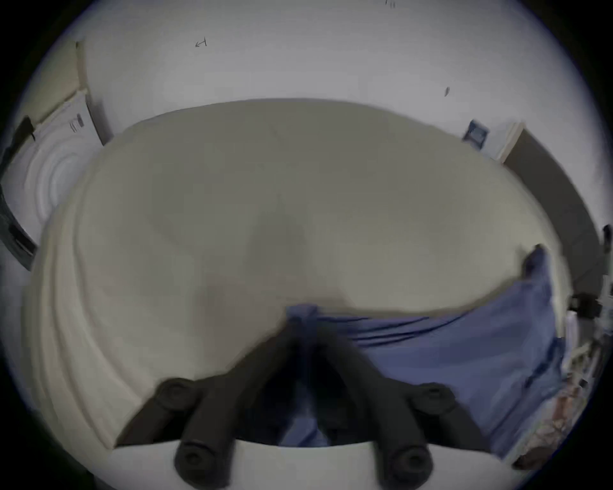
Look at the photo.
z offset the spot at pixel (385, 144) from the spot at pixel (420, 233):
5.2 inches
estimated depth of the spot at pixel (289, 214):
7.3 inches
camera range to the spot at pixel (169, 190):
7.9 inches
closer to camera (the spot at pixel (396, 180) vs the spot at pixel (291, 87)):
The spot at pixel (396, 180)
distance between the spot at pixel (385, 144) and the spot at pixel (169, 190):
15.8 inches
